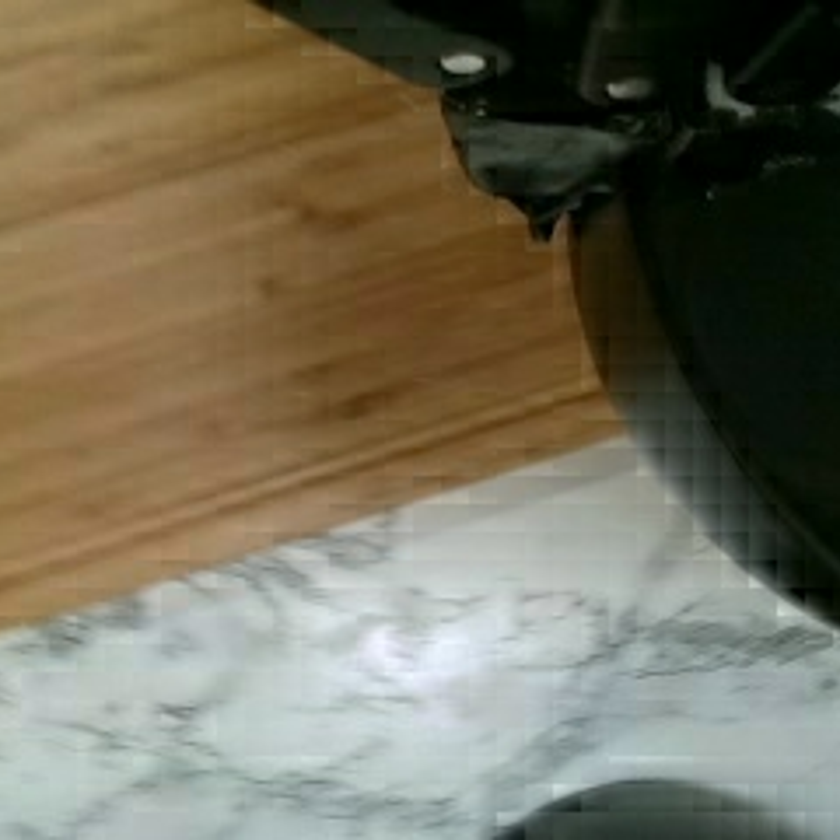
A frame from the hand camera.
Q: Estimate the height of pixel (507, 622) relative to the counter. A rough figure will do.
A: 0.00 m
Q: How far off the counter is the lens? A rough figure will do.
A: 0.38 m
